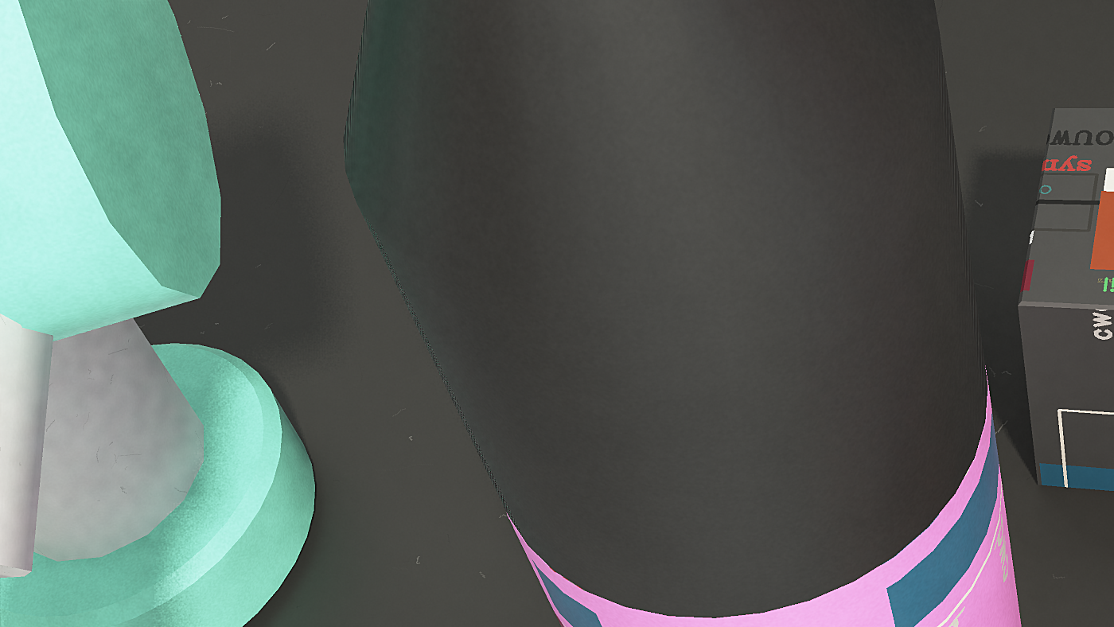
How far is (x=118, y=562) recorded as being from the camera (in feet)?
1.585

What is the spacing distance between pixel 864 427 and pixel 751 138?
56 millimetres

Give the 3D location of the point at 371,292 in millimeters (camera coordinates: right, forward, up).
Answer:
(-62, 582, 7)

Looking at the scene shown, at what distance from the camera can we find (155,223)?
10.77 inches

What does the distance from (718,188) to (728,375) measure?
30mm

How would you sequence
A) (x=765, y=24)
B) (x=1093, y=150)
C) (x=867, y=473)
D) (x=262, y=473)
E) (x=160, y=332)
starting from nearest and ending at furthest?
1. (x=765, y=24)
2. (x=867, y=473)
3. (x=1093, y=150)
4. (x=262, y=473)
5. (x=160, y=332)

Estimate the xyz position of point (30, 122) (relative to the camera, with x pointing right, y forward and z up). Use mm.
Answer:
(-74, 244, 27)

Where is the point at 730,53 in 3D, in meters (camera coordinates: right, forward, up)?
(0.021, 0.214, 0.032)

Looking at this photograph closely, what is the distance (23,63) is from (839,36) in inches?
4.44

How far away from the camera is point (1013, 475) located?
1.529ft

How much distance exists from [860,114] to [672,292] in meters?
0.033

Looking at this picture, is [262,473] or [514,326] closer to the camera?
[514,326]

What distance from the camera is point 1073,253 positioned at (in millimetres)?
416

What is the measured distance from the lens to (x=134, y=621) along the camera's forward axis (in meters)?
0.474

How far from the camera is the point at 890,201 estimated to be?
0.230 metres

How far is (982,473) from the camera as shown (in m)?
0.290

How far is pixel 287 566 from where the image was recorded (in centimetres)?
50.4

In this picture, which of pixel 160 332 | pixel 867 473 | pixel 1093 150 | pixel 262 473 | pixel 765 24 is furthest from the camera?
pixel 160 332

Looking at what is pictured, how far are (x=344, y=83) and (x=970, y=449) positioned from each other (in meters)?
0.427

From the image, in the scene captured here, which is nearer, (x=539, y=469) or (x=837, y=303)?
(x=837, y=303)

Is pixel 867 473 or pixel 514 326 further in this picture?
pixel 867 473

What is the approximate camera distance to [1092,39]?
572mm

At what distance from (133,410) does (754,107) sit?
0.293m
